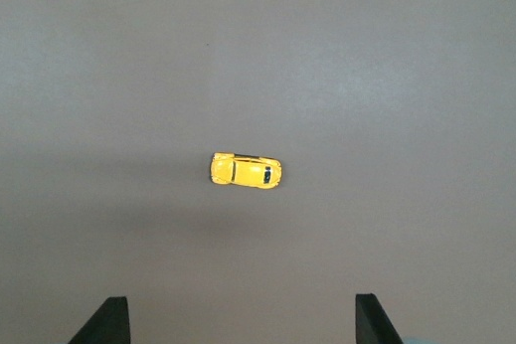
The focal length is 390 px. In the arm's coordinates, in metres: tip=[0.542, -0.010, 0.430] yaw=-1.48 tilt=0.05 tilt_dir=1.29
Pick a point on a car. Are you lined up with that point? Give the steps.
Car: at (252, 171)
Going straight down, the gripper lands at: (271, 174)
Gap right in the picture ≈ -0.028 m
Gap up in the picture ≈ 0.007 m
Picture right, in the arm's axes = (cos(yaw), sin(yaw)) = (cos(-1.48), sin(-1.48)) = (0.091, -0.996)
Picture up, in the arm's axes = (-sin(yaw), cos(yaw)) = (0.996, 0.091)
Move = gap right × picture right + gap up × picture up = -0.028 × (0.091, -0.996) + 0.007 × (0.996, 0.091) = (0.004, 0.029) m
New position = tip + move = (0.542, -0.010) + (0.004, 0.029) = (0.546, 0.019) m
Distance to move = √(0.004² + 0.029²) = 0.029 m
Lined up (within 0.02 m)? 0.029 ≥ 0.02, so no
